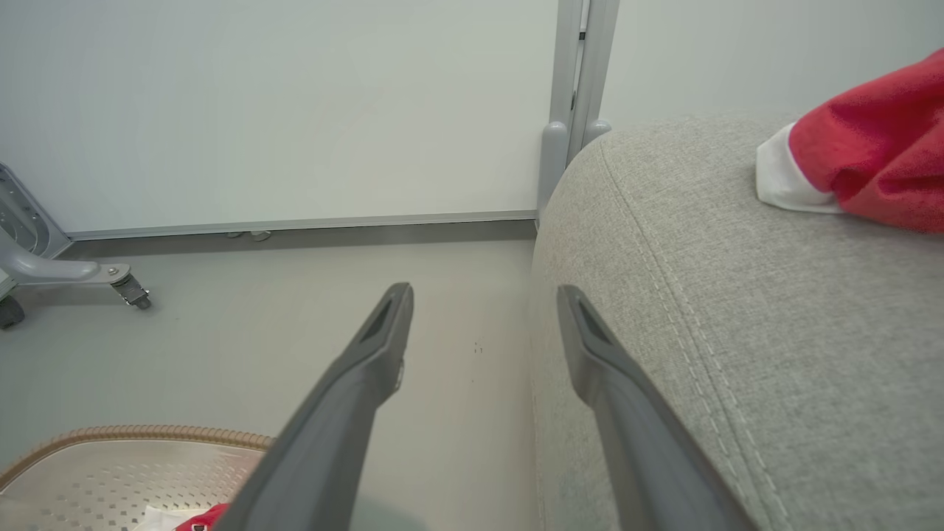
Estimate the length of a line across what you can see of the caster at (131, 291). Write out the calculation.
Real span: about 6.2 cm
Opposite edges: (120, 280), (148, 308)
Apparent span = sqrt((148 - 120)^2 + (308 - 280)^2) = 40 px
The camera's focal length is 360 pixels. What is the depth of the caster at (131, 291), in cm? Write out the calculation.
Distance = focal length * real span / apparent span = 360 * 6.2 / 40 = 55.8 cm
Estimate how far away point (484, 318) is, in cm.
56.5
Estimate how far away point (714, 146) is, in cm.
21.7
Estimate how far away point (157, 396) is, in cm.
49.0
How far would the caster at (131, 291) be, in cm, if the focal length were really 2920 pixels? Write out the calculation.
Distance = focal length * real span / apparent span = 2920 * 6.2 / 40 = 452.6 cm
